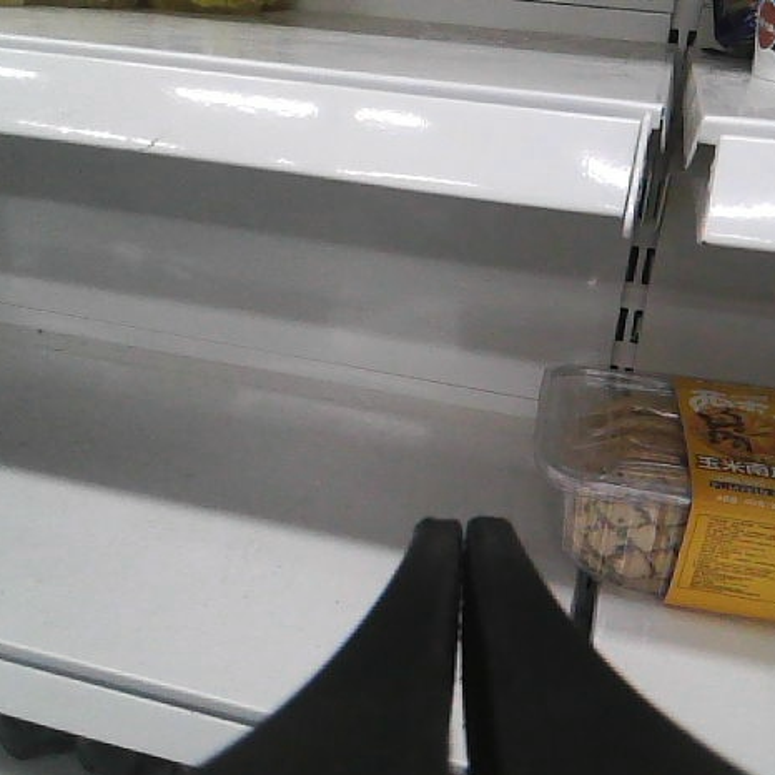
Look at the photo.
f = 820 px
The forward offset of the yellow label seen at (764, 514) from the gripper's fingertips along the approach axis is 28 centimeters.
In this image, the yellow label seen at (764, 514) sits on the gripper's right.
